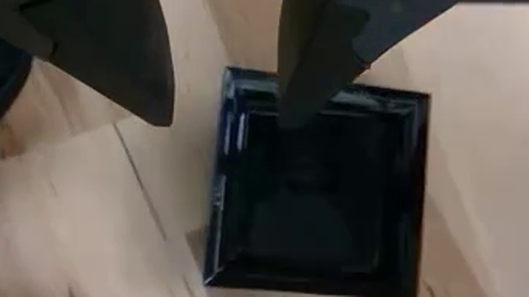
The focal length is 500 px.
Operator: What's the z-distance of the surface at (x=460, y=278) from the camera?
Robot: Estimated at 6.4 in.
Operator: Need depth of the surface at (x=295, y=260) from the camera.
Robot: That's 5.8 in.
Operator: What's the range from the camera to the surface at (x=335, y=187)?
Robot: Maybe 6.0 in.
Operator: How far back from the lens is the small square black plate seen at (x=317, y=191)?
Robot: Close to 5.9 in.
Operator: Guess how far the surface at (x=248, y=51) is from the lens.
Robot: I'd estimate 6.5 in.
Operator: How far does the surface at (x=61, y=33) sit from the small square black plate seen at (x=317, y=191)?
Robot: My estimate is 3.8 in.
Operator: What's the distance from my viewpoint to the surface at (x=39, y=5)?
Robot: I'd estimate 2.4 in.
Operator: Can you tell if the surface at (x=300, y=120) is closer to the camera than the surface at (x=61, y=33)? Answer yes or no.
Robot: No
